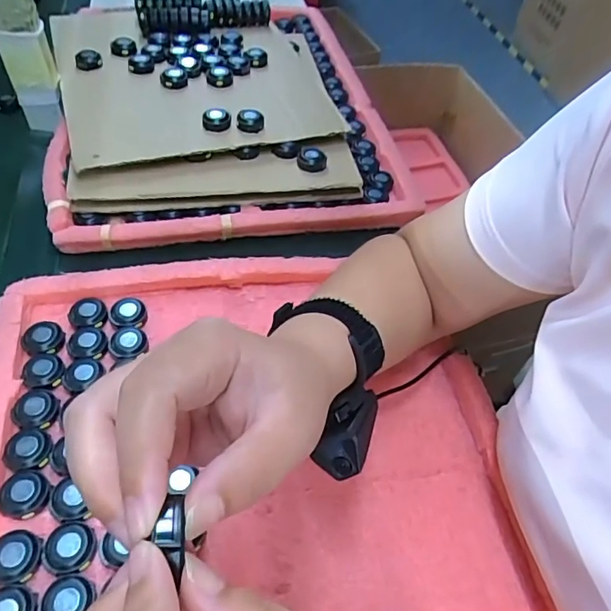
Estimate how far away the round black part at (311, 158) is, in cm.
52.3
